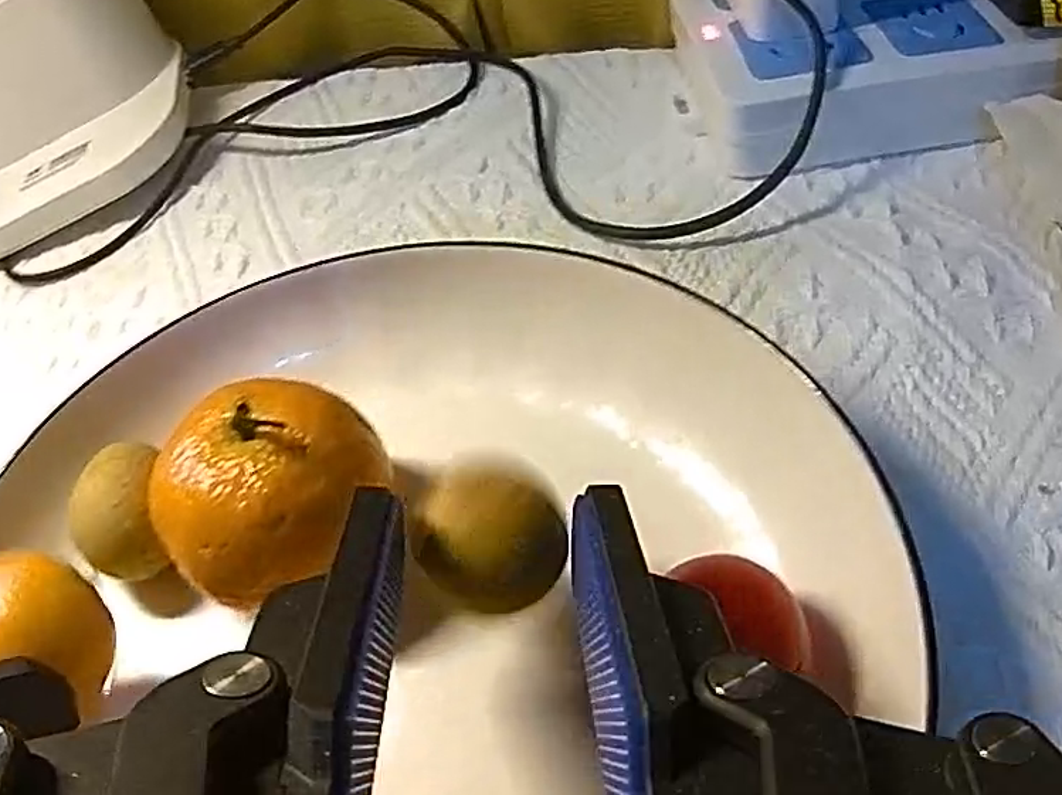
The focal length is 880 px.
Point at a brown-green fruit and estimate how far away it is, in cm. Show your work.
Location: (494, 534)
Endpoints: (429, 493), (553, 582)
Size in the image = √((553 − 429)² + (582 − 493)²) = 153 px
Real size ≈ 2.2 cm
Distance = focal length × real size / size in the image = 880 × 2.2 / 153 = 12.7 cm
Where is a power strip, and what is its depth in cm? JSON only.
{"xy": [919, 55], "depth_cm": 20.8}
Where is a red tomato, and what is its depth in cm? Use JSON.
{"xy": [762, 618], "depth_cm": 11.1}
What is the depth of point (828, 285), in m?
0.191
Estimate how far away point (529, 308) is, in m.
0.177
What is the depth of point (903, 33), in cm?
21.6
